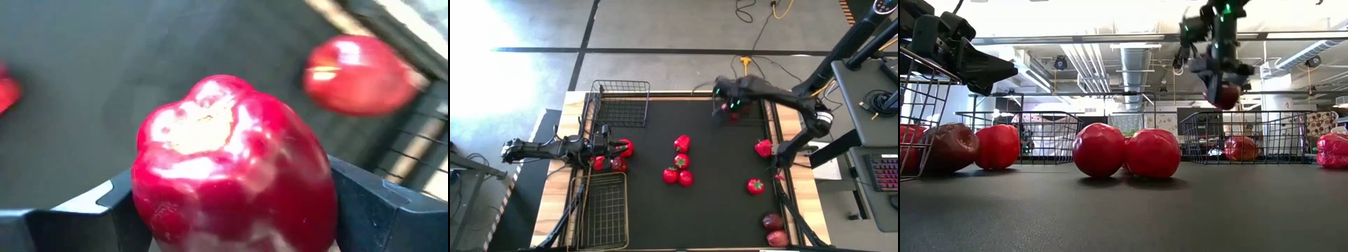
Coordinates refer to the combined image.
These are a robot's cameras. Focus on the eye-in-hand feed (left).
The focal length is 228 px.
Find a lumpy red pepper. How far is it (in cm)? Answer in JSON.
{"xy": [235, 168], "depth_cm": 5.8}
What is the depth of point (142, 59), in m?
0.232
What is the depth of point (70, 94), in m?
0.233
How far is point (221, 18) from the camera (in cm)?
23.1
